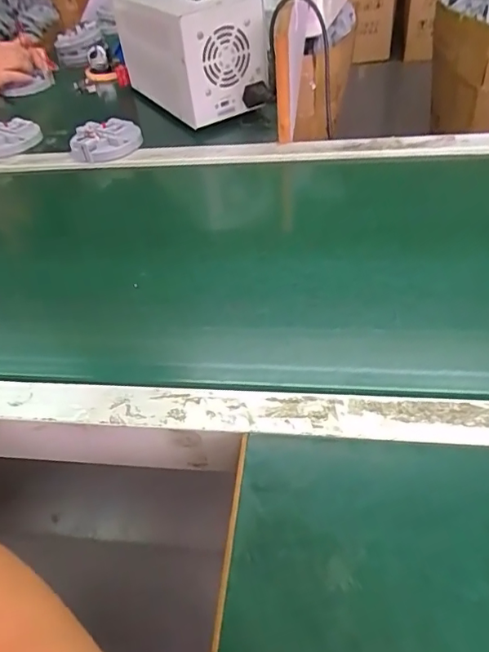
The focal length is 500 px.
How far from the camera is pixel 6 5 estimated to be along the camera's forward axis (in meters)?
2.176

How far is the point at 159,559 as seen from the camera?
41.62 inches

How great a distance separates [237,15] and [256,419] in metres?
0.571

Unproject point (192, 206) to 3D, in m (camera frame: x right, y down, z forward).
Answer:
(-0.085, -0.191, 0.816)

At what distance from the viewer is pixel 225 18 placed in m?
0.679

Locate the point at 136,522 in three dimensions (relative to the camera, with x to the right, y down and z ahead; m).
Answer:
(-0.245, 0.446, 1.112)

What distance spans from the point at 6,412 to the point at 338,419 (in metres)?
0.266

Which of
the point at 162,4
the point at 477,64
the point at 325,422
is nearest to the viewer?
the point at 325,422

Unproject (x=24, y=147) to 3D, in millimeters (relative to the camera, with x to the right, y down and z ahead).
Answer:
(-344, -278, 792)

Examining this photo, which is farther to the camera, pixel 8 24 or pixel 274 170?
pixel 8 24

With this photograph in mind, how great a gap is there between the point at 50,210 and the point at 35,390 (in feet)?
1.662

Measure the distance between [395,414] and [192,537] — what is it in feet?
2.735

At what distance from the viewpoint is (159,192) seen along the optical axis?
2.590 feet

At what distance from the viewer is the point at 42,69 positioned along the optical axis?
101.8 centimetres

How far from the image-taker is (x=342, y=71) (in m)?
1.643

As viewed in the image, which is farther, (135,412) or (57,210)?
(57,210)

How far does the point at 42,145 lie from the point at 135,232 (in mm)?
195

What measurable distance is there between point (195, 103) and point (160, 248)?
258mm

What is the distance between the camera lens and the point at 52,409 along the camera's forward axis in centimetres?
40.0

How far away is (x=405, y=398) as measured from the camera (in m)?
0.380

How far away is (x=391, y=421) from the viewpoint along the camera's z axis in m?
0.367

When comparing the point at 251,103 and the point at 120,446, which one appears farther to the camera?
the point at 251,103

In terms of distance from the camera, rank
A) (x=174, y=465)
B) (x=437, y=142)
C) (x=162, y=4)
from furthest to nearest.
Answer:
(x=162, y=4) → (x=437, y=142) → (x=174, y=465)
